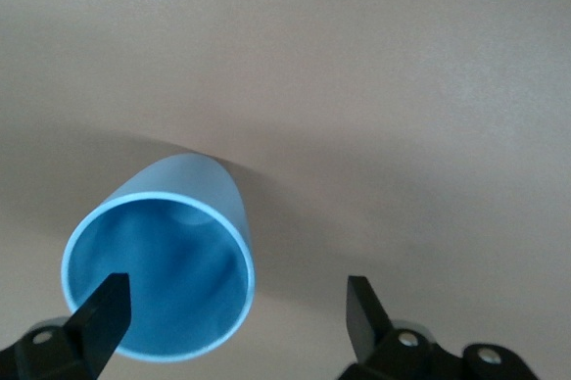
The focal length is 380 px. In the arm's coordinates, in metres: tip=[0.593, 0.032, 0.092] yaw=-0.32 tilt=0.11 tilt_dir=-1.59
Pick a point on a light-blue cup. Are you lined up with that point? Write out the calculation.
Light-blue cup: pixel (171, 228)
Spot straight below the gripper: (241, 285)
Error right in the picture ≈ -0.048 m
Error up in the picture ≈ -0.013 m, after correcting for the viewing angle (in raw pixels, the point is above the landing spot)
Picture right, in the arm's axes = (cos(yaw), sin(yaw)) = (cos(-0.32), sin(-0.32)) = (0.949, -0.315)
Picture up, in the arm's axes = (-sin(yaw), cos(yaw)) = (0.315, 0.949)
Move = error right × picture right + error up × picture up = -0.048 × (0.949, -0.315) + (-0.013) × (0.315, 0.949) = (-0.050, 0.003) m
New position = tip + move = (0.593, 0.032) + (-0.050, 0.003) = (0.543, 0.035) m
Distance to move = √((-0.050)² + 0.003²) = 0.050 m
Lined up (within 0.02 m)? 0.050 ≥ 0.02, so no
